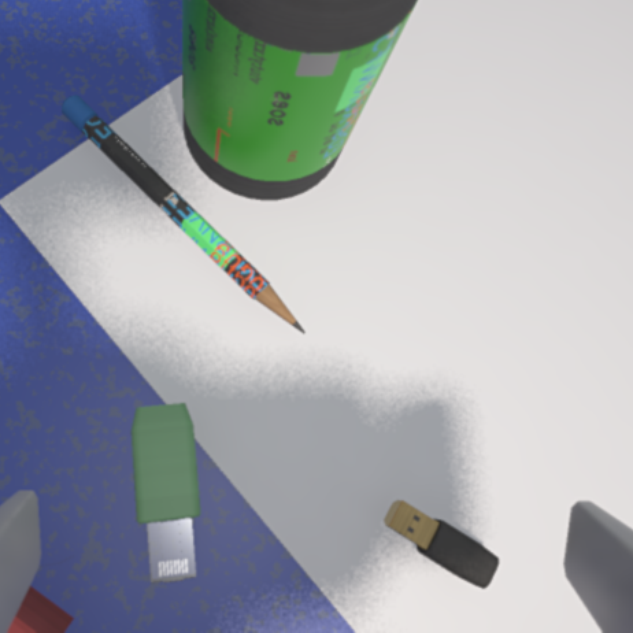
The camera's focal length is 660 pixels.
How much higher or lower than the tool line is the plug near (444, 544), as seen by the wrist camera? Use cm.

Shift 3.0 cm down to line up.

Estimate how much forward motion is left before the fingertips draw level with the spot at pixel (215, 317). Use cm.

I'd say 7.5 cm.

Report fingertip-to-pencil range. Use cm.

Roughly 10.6 cm.

Which direction, left or right, aligns the end effector with the plug near (166, 488)?

From what I can see, left.

